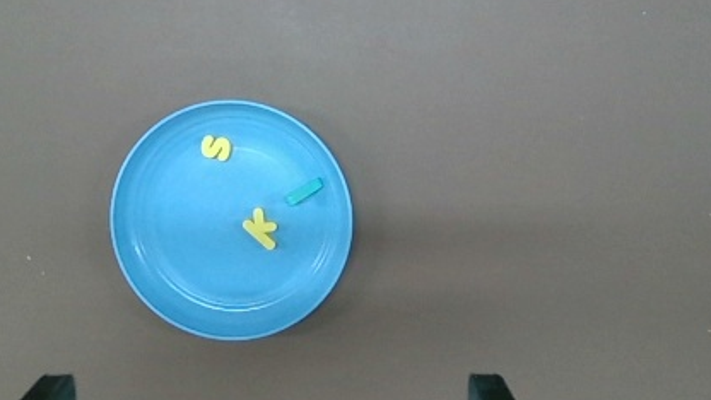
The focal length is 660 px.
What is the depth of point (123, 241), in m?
0.543
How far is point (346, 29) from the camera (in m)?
0.551
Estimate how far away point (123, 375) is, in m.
0.573
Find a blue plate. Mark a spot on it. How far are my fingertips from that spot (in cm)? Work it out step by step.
Where the fingertips would meet: at (274, 389), depth ≈ 16.4 cm
Blue plate: at (202, 272), depth ≈ 55.9 cm
Forward = object depth - fingertip depth = 55.9 - 16.4 = 39.5 cm
Right of the fingertips ≈ -8.6 cm
Down from the fingertips ≈ 5.0 cm
Distance = sqrt(forward^2 + right^2 + down^2) = sqrt(39.5^2 + (-8.6)^2 + 5.0^2) = 40.7 cm
